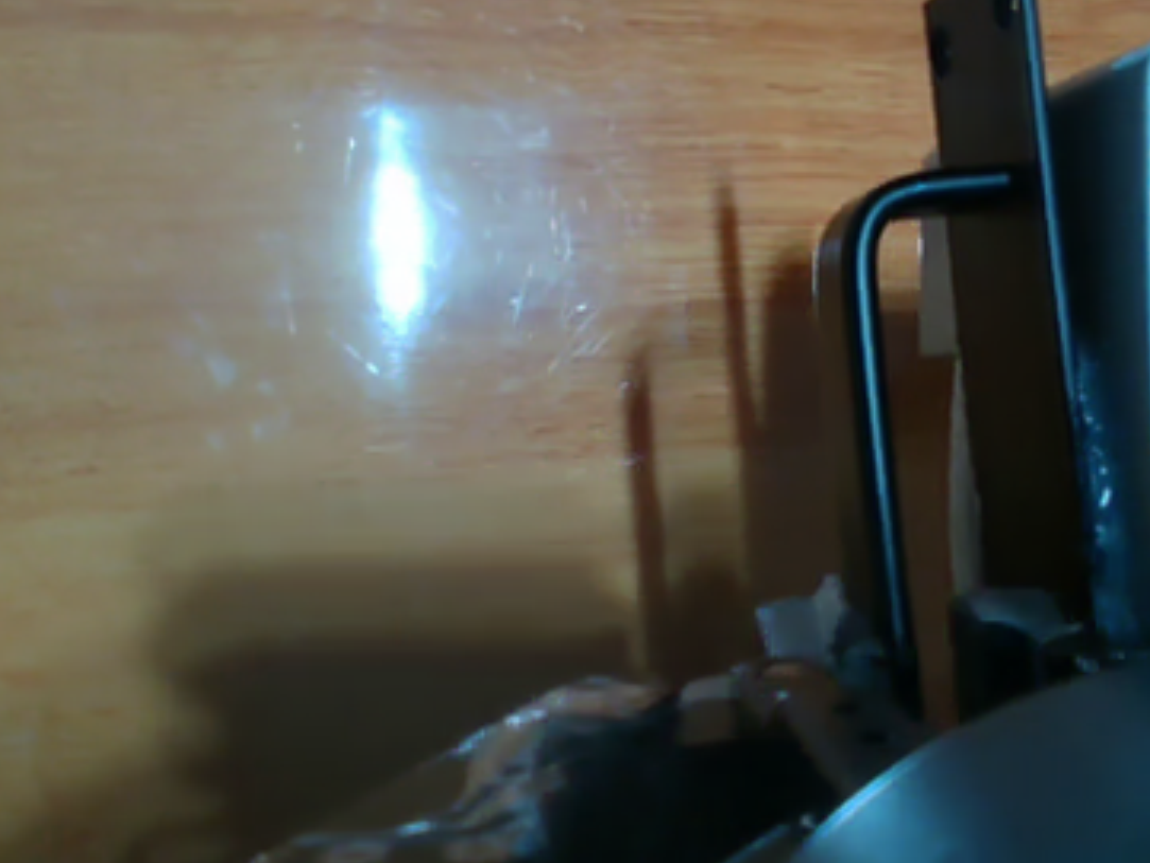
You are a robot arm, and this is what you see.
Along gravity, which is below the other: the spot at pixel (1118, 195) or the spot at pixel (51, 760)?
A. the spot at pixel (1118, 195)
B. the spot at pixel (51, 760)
B
